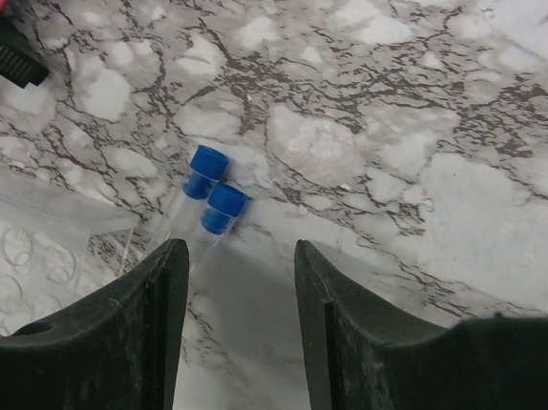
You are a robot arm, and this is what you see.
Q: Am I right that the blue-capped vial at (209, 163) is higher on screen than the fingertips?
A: yes
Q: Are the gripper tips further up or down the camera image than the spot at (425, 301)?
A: up
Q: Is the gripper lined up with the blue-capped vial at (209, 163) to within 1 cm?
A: no
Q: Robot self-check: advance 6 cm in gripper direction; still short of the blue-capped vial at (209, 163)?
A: no
